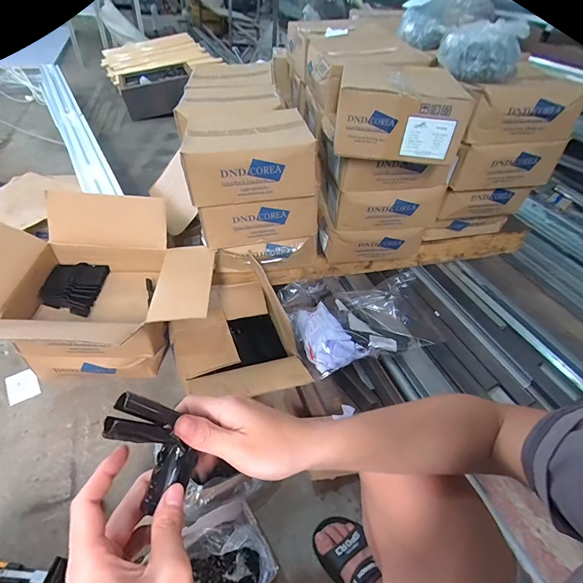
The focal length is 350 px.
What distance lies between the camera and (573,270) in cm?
143.7

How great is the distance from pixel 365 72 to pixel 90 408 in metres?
1.143

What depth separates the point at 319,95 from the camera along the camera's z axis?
104.5 cm

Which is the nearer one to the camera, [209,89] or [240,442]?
[240,442]

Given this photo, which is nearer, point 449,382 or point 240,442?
point 240,442

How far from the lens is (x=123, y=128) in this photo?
219.4cm

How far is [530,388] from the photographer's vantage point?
0.961 meters

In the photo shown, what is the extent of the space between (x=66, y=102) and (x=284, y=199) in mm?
1708

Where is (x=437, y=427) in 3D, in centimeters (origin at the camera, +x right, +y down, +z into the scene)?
(15.4, 14.4, 36.8)

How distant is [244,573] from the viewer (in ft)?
2.164

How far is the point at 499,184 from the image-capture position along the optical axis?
3.295ft

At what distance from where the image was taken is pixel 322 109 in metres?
1.027

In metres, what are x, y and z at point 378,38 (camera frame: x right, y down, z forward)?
(0.273, -0.789, 1.086)

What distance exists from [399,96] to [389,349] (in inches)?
23.67

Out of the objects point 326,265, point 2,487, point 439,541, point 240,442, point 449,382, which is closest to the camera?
point 240,442

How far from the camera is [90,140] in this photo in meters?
1.540

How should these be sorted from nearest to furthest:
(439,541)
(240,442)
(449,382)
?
1. (240,442)
2. (439,541)
3. (449,382)

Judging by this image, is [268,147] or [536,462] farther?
[268,147]

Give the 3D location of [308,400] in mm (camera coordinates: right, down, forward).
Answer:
(43, 284, 906)

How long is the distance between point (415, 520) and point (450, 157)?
2.407ft

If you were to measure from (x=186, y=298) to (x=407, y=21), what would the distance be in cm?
104.8

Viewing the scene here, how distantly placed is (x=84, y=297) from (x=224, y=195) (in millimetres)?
449

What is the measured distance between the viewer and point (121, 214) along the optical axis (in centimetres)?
93.6
